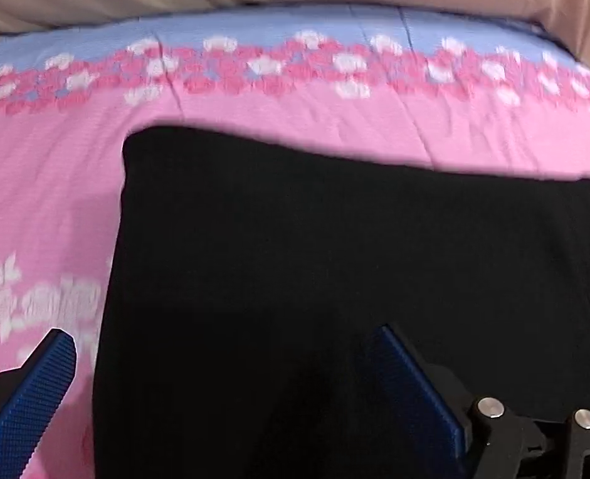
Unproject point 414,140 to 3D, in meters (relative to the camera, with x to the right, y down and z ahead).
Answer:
(0.099, -0.078, 0.295)

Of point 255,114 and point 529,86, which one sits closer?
point 255,114

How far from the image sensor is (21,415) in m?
0.064

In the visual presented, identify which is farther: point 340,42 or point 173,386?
point 340,42

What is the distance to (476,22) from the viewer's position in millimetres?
470

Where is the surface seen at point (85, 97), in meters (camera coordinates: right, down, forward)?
(-0.190, -0.132, 0.300)

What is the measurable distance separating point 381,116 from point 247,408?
26.1cm

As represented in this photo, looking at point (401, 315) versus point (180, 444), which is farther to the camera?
point (401, 315)

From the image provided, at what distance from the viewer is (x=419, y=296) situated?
0.539ft

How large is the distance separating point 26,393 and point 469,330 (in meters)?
0.167

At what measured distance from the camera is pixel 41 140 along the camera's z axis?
0.258 meters

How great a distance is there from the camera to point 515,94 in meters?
0.371

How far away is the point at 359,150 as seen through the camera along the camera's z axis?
277 millimetres

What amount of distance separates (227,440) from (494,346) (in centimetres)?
12.2

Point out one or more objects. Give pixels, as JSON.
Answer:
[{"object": "pants", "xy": [348, 282]}]

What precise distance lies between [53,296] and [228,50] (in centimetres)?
30.7

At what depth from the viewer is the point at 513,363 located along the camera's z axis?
0.152 metres

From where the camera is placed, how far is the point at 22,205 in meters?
0.215
